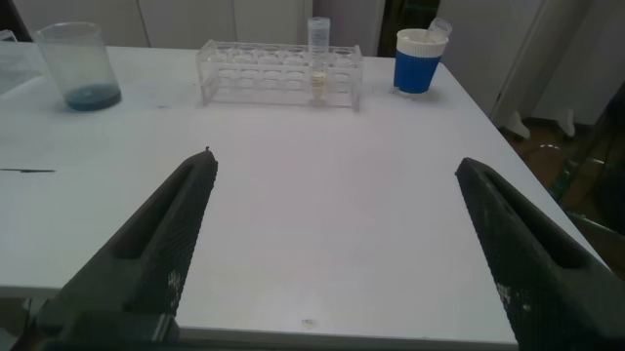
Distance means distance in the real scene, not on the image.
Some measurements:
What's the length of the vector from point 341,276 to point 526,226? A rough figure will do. 19 cm.
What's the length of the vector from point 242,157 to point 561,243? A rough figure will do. 34 cm.
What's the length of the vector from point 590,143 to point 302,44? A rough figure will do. 97 cm.
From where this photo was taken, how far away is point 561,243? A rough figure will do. 8 cm.
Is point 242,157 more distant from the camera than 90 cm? Nope.
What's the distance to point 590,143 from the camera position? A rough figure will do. 97 cm.
